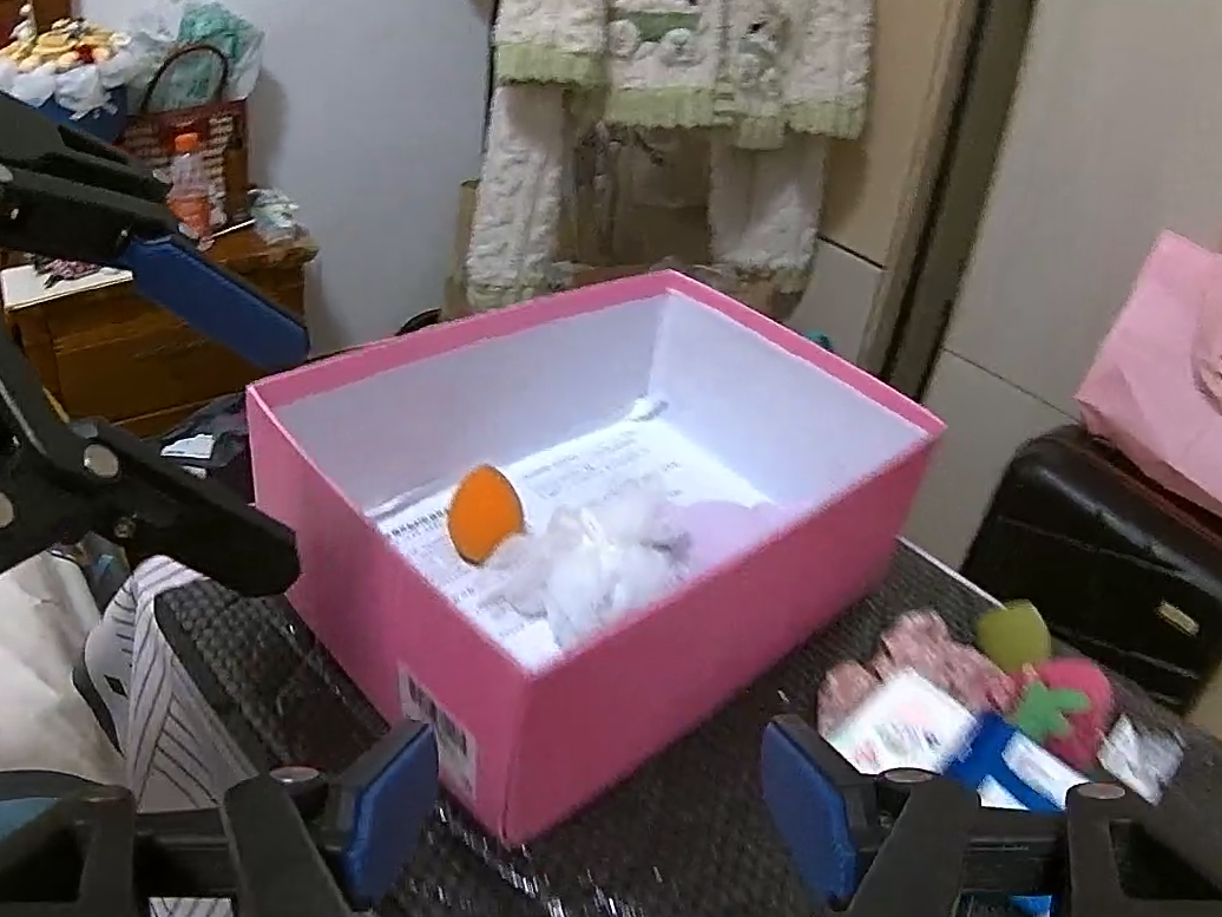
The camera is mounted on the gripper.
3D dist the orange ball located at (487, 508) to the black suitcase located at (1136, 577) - 79cm.
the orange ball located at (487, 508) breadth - 4cm.
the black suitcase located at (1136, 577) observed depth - 86cm.
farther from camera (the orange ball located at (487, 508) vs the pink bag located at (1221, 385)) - The pink bag.
